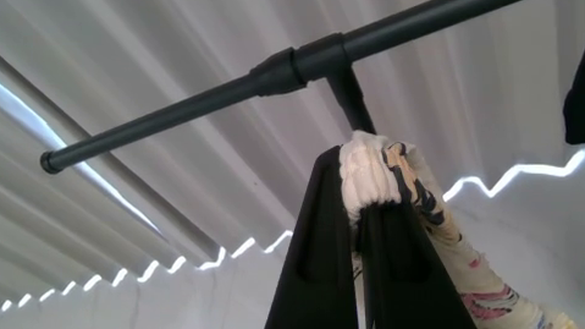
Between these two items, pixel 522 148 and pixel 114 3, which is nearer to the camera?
pixel 114 3

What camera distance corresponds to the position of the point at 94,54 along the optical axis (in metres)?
1.06

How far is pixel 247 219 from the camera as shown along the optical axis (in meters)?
1.52

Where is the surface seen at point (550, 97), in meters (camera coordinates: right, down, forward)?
(0.683, -0.178, 1.014)

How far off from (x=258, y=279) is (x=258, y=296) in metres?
0.07

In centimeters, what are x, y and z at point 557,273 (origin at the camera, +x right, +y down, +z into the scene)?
(78.0, 32.1, 111.8)

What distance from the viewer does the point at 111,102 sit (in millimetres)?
1173

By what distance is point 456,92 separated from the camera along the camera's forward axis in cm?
104.2

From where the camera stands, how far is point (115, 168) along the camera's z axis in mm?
1395

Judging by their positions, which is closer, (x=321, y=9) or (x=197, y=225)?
(x=321, y=9)

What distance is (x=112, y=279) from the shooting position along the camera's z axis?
196.8 cm

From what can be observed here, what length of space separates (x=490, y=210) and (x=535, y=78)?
49.6 cm

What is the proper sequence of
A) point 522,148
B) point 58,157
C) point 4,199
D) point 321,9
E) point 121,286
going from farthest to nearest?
point 121,286 > point 4,199 > point 522,148 > point 321,9 > point 58,157

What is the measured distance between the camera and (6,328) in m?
2.12

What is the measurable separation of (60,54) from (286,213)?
845mm

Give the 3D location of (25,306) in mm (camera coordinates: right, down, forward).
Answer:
(-1413, 752, 2151)

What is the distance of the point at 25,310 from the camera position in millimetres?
2134

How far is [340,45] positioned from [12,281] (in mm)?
2414

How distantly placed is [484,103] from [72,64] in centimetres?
110.7

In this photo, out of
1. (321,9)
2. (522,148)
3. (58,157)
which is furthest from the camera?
(522,148)

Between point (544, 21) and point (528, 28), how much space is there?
0.113 feet

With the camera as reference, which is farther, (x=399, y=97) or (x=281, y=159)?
(x=281, y=159)

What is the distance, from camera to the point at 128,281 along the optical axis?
1.92 metres
